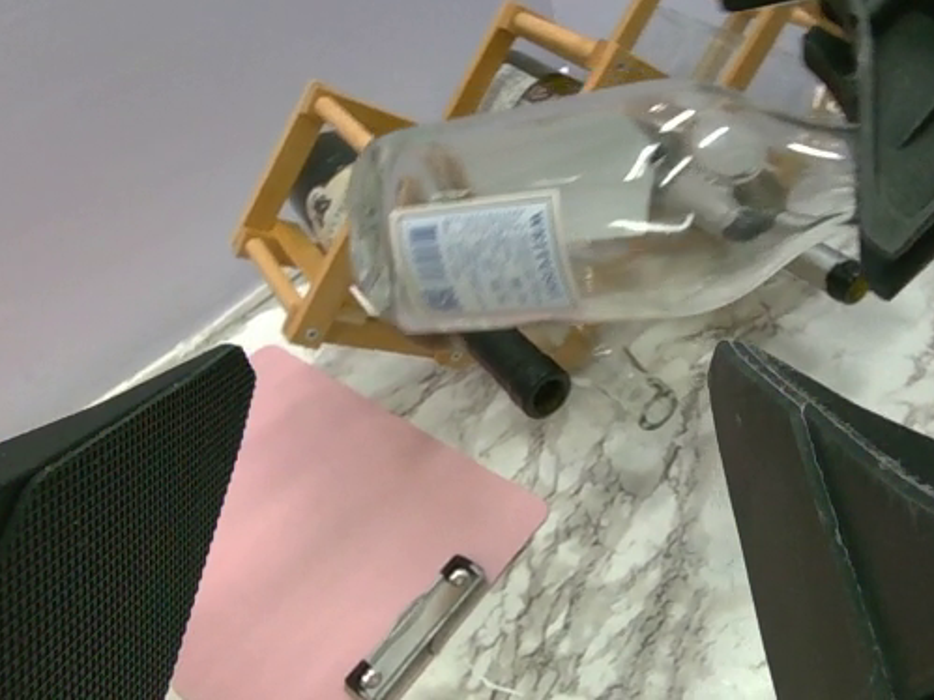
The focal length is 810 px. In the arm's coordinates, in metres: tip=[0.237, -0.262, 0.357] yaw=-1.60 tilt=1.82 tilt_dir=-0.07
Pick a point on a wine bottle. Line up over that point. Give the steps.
Wine bottle: at (611, 204)
Going straight down, the gripper lands: below the image
Offset right in the image ≈ 0.032 m
Offset up in the image ≈ 0.130 m
Image right, in the arm's axes = (cos(yaw), sin(yaw)) = (cos(-1.60), sin(-1.60)) = (-0.029, -1.000)
Image up, in the arm's axes = (-sin(yaw), cos(yaw)) = (1.000, -0.029)
Move = offset right × image right + offset up × image up = 0.032 × (-0.029, -1.000) + 0.130 × (1.000, -0.029) = (0.129, -0.036) m
Goal = tip + move = (0.237, -0.262) + (0.129, -0.036) = (0.366, -0.298) m
Length of the move = √(0.129² + (-0.036)²) = 0.134 m
Lined up before the move (within 0.02 m)? 0.134 ≥ 0.02, so no
